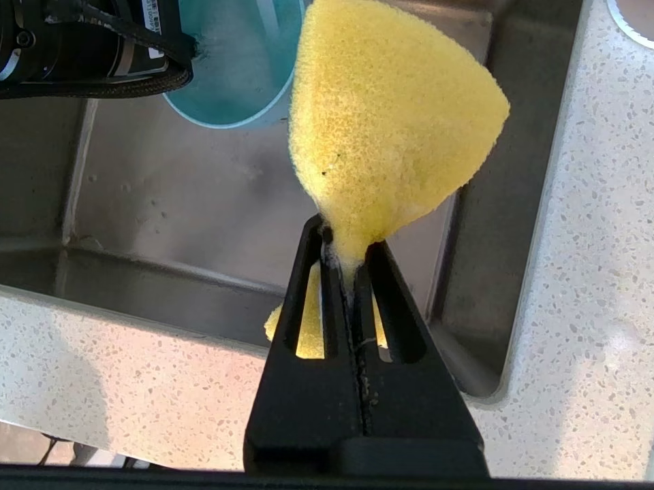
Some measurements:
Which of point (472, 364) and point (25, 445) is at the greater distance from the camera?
point (25, 445)
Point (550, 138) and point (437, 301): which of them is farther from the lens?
point (437, 301)
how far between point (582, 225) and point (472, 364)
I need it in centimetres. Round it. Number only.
14
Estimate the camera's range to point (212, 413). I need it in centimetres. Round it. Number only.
33
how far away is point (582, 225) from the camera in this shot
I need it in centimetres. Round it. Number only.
33
